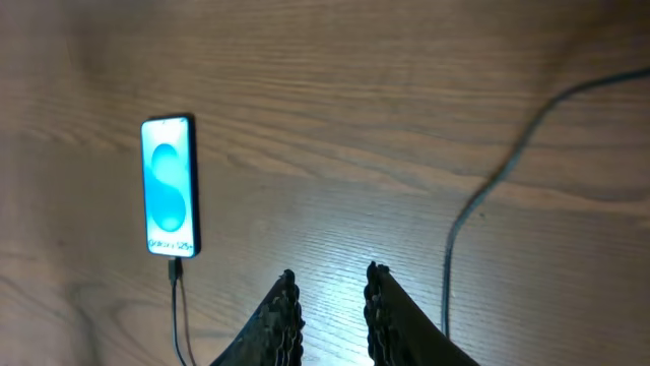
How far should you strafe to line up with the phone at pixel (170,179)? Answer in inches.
6.8 inches to the left

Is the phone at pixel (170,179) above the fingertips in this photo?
Yes

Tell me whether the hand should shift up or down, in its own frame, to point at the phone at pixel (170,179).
Down

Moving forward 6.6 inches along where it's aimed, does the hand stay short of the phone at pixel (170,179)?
Yes

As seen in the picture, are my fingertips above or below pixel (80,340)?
Above

